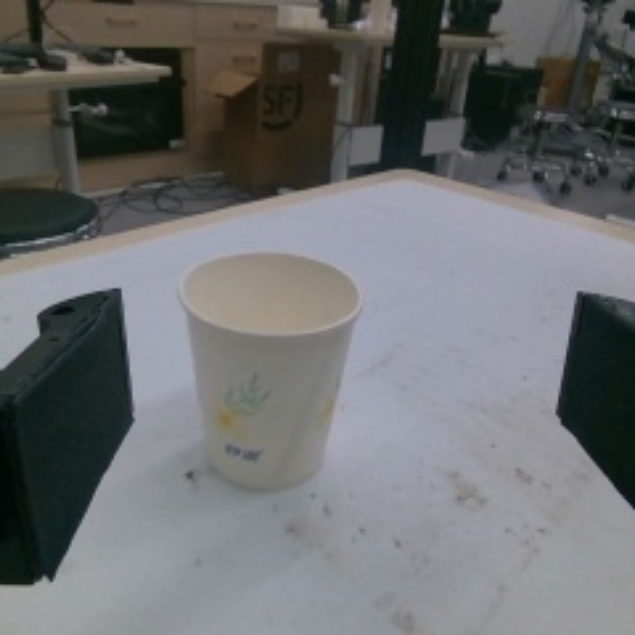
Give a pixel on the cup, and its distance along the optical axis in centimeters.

(271, 361), 19.8 cm

